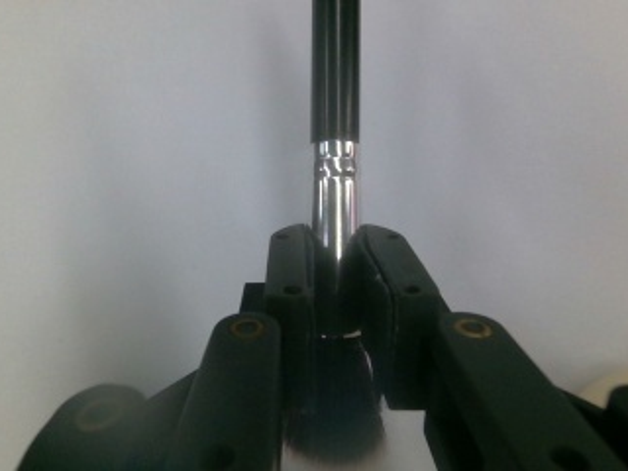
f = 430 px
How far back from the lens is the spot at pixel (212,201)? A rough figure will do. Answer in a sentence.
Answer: Seen from the camera, the spot at pixel (212,201) lies at a depth of 159 mm.
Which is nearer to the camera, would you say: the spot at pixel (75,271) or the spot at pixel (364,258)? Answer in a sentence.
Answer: The nearer to the camera, of the spot at pixel (75,271) and the spot at pixel (364,258), is the spot at pixel (364,258).
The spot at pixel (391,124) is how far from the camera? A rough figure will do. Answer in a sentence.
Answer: The spot at pixel (391,124) appears at a camera distance of 165 mm.
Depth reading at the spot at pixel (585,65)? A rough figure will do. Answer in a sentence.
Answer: The spot at pixel (585,65) has a depth from the camera of 170 mm.
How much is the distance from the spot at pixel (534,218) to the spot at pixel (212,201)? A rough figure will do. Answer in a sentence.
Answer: The vector from the spot at pixel (534,218) to the spot at pixel (212,201) has a length of 117 mm.
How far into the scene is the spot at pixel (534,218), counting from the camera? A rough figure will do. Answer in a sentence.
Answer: Seen from the camera, the spot at pixel (534,218) lies at a depth of 156 mm.
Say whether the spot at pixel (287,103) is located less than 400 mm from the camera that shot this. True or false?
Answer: true
